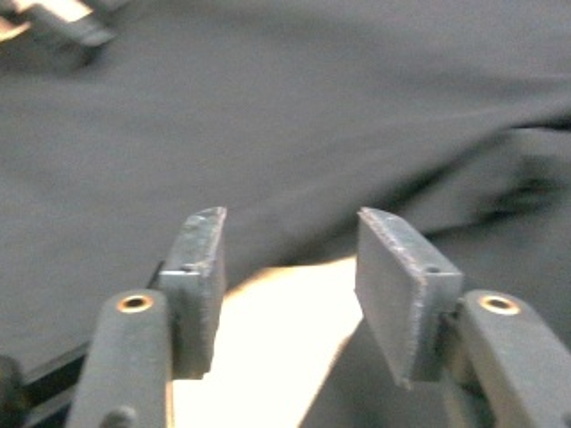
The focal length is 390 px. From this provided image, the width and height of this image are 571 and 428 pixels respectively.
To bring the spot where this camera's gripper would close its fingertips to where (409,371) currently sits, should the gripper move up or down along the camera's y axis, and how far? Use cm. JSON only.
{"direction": "down", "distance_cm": 2.4}

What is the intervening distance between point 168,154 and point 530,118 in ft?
0.59

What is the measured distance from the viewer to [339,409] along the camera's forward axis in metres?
0.14

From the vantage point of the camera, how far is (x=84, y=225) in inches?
7.16

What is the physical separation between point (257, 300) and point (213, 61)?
0.527ft

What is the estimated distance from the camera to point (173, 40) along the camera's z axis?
0.846ft

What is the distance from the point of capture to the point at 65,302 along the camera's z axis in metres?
0.16

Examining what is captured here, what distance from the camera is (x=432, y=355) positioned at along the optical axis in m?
0.08

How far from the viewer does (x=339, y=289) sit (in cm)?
15.9

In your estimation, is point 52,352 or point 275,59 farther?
point 275,59

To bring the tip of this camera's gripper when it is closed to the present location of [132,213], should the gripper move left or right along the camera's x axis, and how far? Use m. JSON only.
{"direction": "left", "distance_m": 0.075}

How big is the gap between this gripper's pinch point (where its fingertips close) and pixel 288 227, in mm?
62

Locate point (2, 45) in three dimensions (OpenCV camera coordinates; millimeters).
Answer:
(-202, -121, 261)

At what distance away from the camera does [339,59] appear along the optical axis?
23.2 cm

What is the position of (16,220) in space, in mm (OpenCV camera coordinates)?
(-137, 3, 187)

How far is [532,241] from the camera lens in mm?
164

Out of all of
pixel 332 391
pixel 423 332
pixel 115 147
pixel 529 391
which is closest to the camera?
pixel 529 391

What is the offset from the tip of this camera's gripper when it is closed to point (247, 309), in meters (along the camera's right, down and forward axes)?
(-0.016, 0.032, 0.043)

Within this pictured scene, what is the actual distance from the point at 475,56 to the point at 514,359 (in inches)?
8.05

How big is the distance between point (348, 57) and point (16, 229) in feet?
0.67

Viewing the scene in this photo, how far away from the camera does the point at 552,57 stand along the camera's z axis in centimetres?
20.9

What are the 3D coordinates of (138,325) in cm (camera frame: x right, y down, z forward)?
(-2.3, 1.8, 5.9)

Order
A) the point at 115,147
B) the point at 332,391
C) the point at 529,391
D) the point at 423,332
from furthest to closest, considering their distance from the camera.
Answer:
1. the point at 115,147
2. the point at 332,391
3. the point at 423,332
4. the point at 529,391

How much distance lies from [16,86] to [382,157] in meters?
0.23

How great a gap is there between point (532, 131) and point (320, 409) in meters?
0.16

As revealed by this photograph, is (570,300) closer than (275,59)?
Yes

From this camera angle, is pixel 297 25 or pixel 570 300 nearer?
pixel 570 300
